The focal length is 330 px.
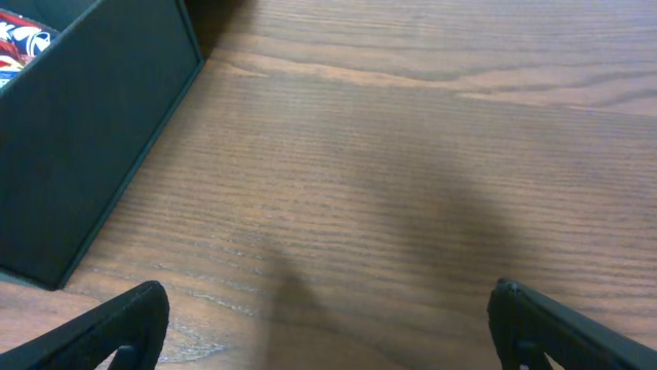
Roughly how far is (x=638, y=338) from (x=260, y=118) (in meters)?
0.23

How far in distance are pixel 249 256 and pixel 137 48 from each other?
0.13m

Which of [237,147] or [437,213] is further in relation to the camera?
[237,147]

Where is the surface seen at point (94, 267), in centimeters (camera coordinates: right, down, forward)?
(-11.6, 4.2, 16.6)

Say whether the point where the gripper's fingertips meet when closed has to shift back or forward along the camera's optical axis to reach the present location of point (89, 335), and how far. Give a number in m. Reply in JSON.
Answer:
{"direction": "back", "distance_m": 0.030}

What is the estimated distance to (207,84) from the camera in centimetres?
24.1

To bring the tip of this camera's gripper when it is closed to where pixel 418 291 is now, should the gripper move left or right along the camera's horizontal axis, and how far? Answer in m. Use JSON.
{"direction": "right", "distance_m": 0.045}

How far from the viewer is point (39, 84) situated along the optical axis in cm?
13.5

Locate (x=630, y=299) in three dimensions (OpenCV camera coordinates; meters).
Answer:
(0.146, 0.055, 0.158)

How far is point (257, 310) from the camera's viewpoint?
0.15 meters

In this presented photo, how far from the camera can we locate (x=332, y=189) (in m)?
0.19

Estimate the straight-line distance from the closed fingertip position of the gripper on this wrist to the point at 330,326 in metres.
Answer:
0.07

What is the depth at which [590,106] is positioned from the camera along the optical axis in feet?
0.76

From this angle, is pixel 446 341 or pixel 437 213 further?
pixel 437 213

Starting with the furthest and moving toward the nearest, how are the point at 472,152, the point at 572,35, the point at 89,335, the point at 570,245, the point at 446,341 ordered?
1. the point at 572,35
2. the point at 472,152
3. the point at 570,245
4. the point at 446,341
5. the point at 89,335

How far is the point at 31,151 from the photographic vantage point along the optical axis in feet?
0.45

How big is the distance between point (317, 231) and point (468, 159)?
0.340 ft

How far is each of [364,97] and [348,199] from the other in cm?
8.5

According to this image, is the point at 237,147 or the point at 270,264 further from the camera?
the point at 237,147

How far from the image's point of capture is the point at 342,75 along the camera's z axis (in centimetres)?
24.7

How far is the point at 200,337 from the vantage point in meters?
0.15

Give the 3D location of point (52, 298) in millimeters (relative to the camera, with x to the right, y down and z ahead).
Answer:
(-131, 55, 158)

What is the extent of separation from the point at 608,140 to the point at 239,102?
0.802 ft

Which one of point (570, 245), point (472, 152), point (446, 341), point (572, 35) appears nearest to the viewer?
point (446, 341)

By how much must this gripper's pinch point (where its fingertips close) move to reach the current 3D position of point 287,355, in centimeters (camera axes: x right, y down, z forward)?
(-1.6, 4.0, 5.0)

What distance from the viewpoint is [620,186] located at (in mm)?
193

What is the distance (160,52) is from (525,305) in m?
0.22
